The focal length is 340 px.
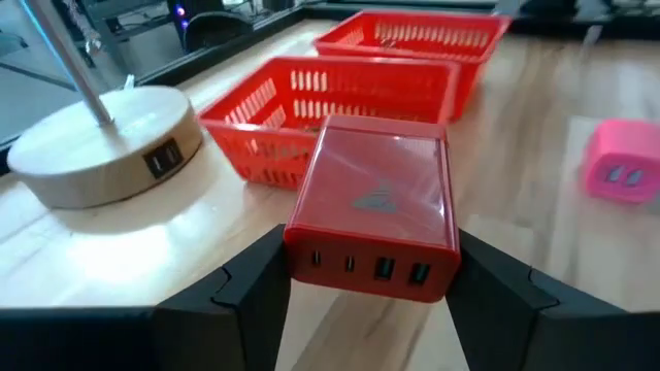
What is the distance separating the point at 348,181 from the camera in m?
0.10

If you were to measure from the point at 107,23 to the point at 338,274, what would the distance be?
3.64 m

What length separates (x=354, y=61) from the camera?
262 mm

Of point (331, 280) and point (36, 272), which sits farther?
point (36, 272)

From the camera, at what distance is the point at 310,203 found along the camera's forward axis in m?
0.10

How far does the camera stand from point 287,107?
297mm

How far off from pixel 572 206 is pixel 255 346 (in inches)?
8.25

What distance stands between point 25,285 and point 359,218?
0.23 metres

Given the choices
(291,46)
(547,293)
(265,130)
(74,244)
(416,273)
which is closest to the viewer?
(547,293)

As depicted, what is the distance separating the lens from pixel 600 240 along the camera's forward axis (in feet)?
0.59

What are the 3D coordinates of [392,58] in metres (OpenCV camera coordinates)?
(0.050, -0.108, 0.276)

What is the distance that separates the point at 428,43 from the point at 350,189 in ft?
1.04

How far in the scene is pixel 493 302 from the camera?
0.07 metres

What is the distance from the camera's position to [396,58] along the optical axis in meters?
0.28

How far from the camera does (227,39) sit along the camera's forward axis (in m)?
0.47

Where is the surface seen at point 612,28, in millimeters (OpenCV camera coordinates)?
(322, -184, 380)

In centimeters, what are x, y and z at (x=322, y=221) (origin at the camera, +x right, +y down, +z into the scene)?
(-0.3, 0.9, 9.0)

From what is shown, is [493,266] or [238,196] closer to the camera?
[493,266]

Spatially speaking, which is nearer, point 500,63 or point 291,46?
point 500,63

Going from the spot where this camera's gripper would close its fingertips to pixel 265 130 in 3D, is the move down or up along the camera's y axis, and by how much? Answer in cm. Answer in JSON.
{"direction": "up", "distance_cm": 5.4}

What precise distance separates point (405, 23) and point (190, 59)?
27.3cm

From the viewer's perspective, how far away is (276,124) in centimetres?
29.1

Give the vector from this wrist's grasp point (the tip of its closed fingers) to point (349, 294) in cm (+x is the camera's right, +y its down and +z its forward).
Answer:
(-0.1, 3.6, 6.4)

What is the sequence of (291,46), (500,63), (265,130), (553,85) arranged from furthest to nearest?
(291,46) → (500,63) → (553,85) → (265,130)

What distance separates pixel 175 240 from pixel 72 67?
0.16m

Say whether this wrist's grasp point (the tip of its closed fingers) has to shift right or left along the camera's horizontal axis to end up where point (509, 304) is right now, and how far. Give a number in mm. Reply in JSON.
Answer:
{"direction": "right", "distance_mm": 26}

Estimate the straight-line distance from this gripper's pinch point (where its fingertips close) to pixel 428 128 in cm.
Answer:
4.8
